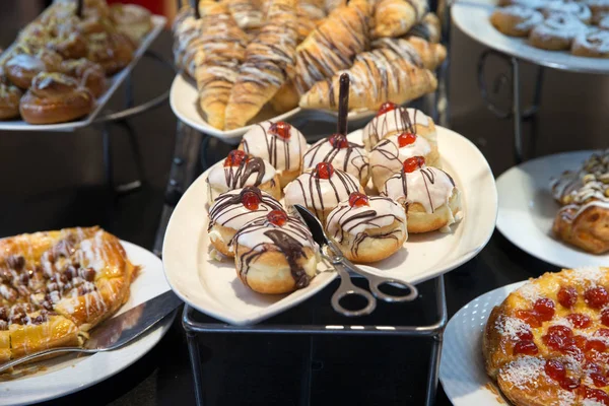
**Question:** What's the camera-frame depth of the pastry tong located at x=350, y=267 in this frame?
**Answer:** 33.4 in

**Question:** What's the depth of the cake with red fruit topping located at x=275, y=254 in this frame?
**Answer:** 32.8 in

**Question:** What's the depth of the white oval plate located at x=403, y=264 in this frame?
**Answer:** 35.0 in

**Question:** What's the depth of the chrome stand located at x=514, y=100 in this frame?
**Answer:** 52.7 in

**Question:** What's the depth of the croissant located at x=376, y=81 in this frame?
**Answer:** 44.1 in

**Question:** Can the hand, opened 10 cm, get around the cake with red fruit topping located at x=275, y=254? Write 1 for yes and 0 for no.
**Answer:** 1

